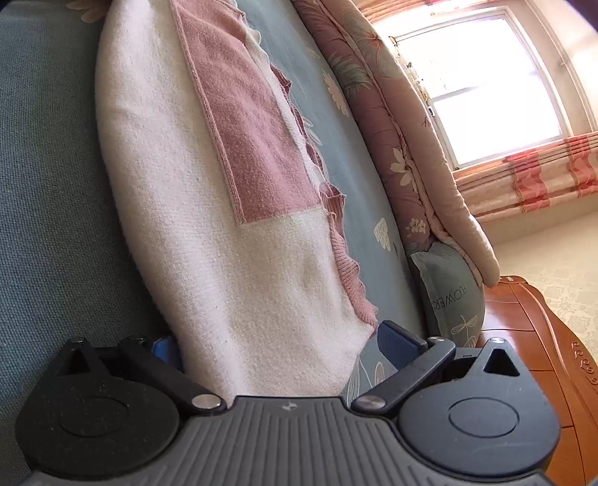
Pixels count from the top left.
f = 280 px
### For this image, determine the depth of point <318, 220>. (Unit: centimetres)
I'd estimate 25.4 centimetres.

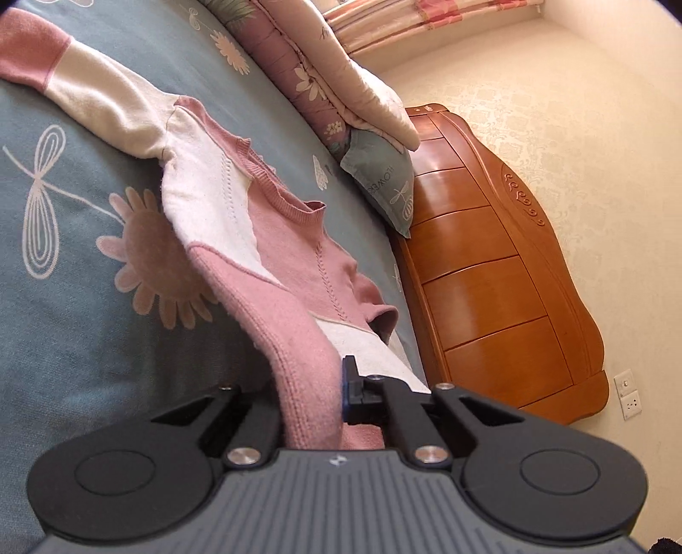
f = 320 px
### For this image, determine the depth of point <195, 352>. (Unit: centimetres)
I'd estimate 24.6 centimetres.

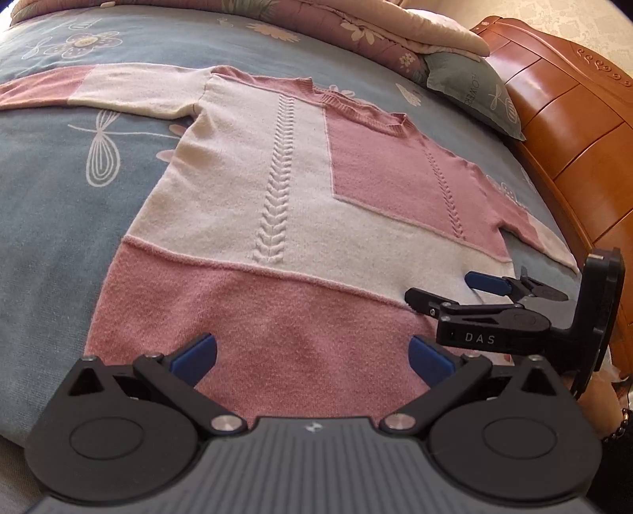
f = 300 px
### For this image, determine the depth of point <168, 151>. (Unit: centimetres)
I'd estimate 23.2 centimetres.

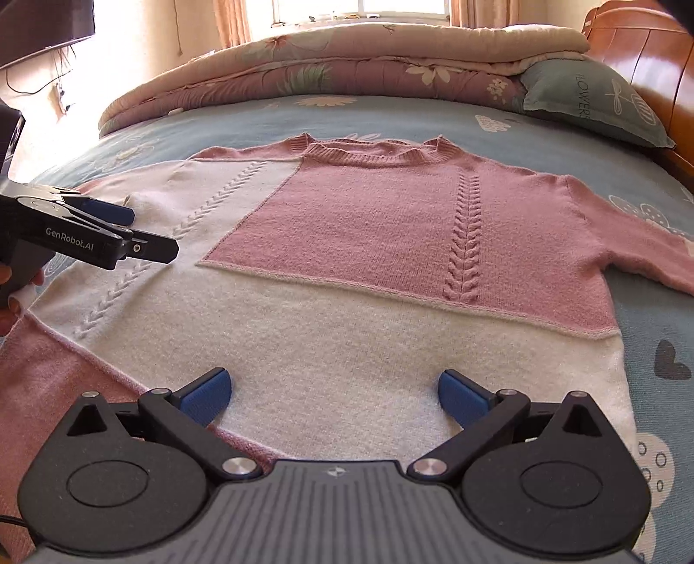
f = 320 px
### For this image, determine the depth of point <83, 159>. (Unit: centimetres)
I'd estimate 66.2 centimetres.

